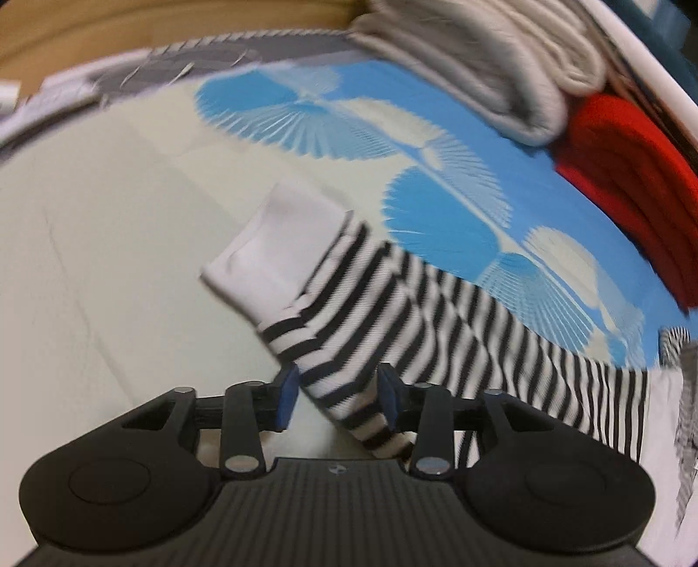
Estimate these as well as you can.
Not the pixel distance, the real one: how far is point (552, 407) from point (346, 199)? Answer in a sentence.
Point (552, 407) and point (346, 199) are 0.230m apart.

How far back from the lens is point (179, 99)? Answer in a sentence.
The camera is separated from point (179, 99) by 0.306m.

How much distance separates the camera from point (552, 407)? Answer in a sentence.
The distance from the camera to point (552, 407) is 0.182m.

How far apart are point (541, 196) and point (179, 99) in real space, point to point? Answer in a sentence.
From point (541, 196) to point (179, 99) it is 0.513m.

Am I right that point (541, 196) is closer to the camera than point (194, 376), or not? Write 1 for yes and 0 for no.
0

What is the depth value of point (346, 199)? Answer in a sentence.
The camera depth at point (346, 199) is 0.267m.

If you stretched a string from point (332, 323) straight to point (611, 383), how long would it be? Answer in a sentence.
The segment joining point (332, 323) and point (611, 383) has a length of 0.271m.

